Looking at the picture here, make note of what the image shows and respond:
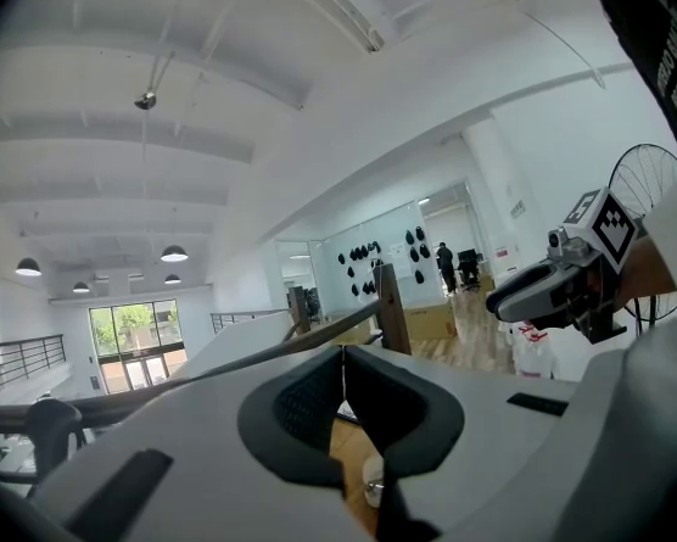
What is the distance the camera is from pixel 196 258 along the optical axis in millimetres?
4782

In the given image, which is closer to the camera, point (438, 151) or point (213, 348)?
point (213, 348)

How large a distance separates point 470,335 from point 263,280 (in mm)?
3486

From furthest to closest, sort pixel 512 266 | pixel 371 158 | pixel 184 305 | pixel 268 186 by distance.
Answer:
pixel 184 305 → pixel 268 186 → pixel 512 266 → pixel 371 158

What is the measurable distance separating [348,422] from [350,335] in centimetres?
327.6

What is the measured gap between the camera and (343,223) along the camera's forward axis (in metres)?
4.04

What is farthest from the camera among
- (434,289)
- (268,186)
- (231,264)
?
(231,264)

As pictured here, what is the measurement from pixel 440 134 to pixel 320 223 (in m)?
3.56

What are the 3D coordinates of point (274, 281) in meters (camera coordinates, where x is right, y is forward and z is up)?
(-1.189, 3.329, -0.213)

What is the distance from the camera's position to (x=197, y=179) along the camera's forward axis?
2790mm

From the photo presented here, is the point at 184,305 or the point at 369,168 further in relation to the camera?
the point at 184,305

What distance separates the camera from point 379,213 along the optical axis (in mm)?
3501

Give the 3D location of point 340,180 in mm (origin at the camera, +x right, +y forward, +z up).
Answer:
(17, 1617, 853)

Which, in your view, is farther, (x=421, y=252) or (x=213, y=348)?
(x=421, y=252)

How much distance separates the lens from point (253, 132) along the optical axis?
7.430 feet

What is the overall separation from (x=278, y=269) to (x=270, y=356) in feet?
9.64

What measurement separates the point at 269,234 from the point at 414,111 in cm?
240.0

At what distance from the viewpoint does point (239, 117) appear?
190.4 centimetres

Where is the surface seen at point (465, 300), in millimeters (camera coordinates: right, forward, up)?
(3189, 4080, -779)

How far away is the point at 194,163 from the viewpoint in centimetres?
238.7

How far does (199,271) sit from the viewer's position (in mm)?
4829

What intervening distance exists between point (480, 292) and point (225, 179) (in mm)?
6627

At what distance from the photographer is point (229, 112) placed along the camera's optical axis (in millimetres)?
1762
